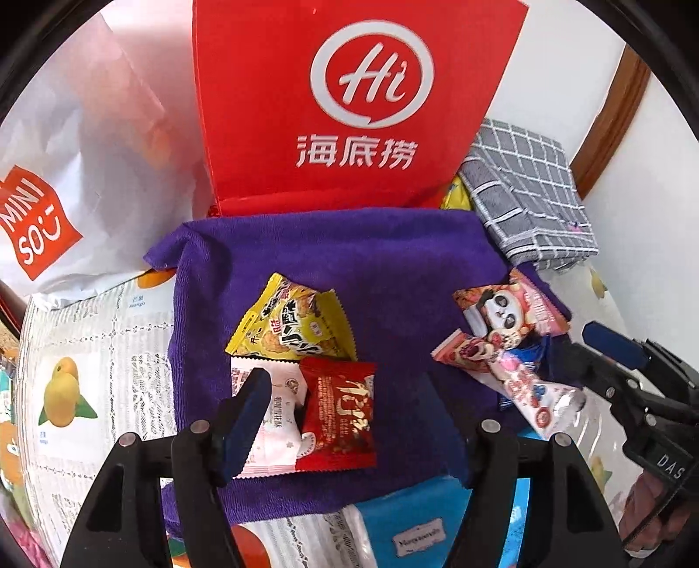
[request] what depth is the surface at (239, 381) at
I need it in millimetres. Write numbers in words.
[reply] One hundred fifty-eight millimetres.
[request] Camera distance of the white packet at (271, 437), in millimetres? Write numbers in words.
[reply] One hundred thirty-six millimetres.
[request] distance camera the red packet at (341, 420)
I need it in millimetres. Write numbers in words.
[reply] One hundred forty-two millimetres.
